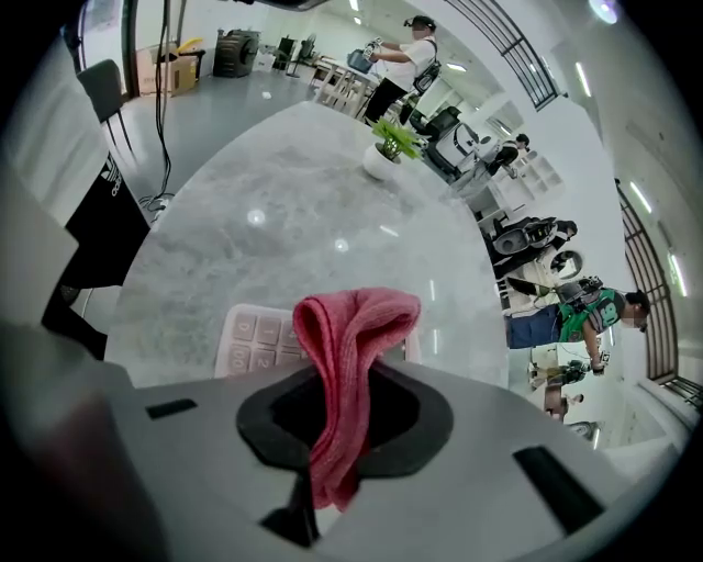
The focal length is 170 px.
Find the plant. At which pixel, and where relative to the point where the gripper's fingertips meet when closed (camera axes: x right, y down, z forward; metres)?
[388, 146], offset (0.064, -0.250, 0.106)

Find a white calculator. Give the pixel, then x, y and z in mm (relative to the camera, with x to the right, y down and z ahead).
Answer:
(254,338), at (-66, 43, 99)

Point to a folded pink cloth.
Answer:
(355, 324)

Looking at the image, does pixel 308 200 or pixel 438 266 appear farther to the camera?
pixel 438 266

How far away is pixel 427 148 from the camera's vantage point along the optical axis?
2.63 m

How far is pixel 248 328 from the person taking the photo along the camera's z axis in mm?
100

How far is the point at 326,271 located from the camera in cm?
16.1

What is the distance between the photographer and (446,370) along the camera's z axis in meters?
0.20

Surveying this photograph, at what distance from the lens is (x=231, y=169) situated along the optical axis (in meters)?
0.14

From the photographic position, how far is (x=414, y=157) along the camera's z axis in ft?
0.68

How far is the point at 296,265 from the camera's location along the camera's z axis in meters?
0.15

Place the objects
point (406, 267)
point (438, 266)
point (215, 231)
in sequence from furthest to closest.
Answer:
point (438, 266) → point (406, 267) → point (215, 231)

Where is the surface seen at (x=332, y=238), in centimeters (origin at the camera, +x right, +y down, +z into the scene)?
(-2.0, -4.0, 17.6)

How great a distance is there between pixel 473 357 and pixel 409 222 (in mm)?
266

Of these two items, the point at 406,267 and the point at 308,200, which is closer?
the point at 308,200

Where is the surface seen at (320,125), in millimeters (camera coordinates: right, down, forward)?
(-59, -288, 251)

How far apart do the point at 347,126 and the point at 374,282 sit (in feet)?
1.19

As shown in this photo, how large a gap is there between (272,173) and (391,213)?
174 millimetres

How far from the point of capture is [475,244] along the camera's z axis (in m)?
0.40

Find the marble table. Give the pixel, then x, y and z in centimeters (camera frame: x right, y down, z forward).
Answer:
(275, 218), at (-7.5, -5.6, 15.2)

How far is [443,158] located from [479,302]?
3739mm
